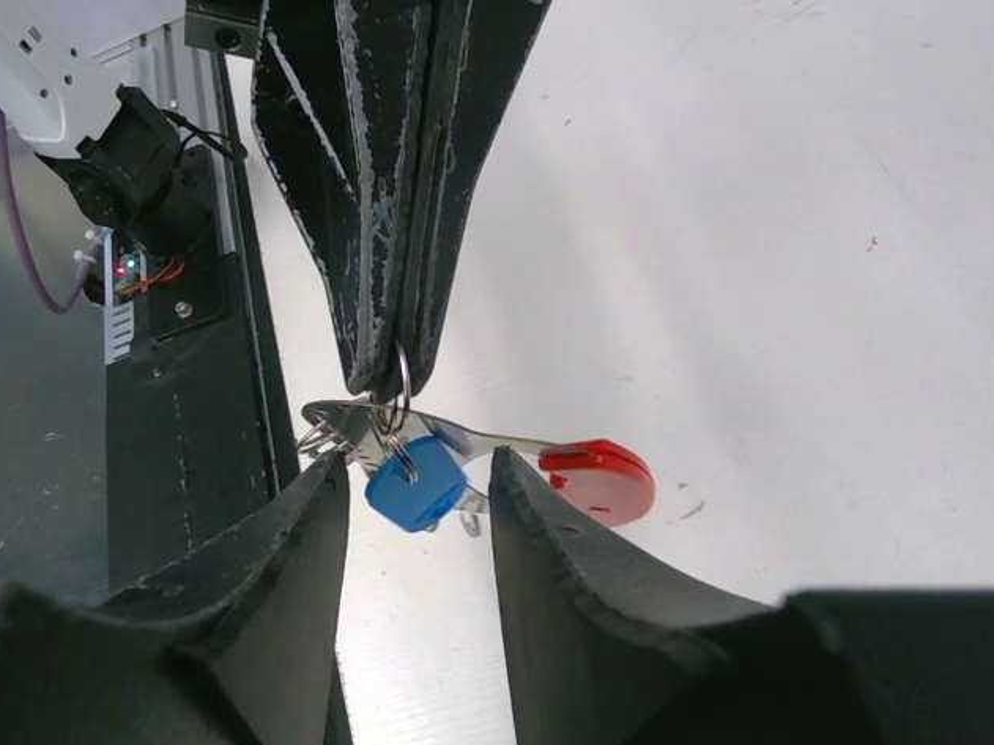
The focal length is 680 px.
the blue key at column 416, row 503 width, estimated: 2.0 centimeters.
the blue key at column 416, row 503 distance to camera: 15.2 centimeters.
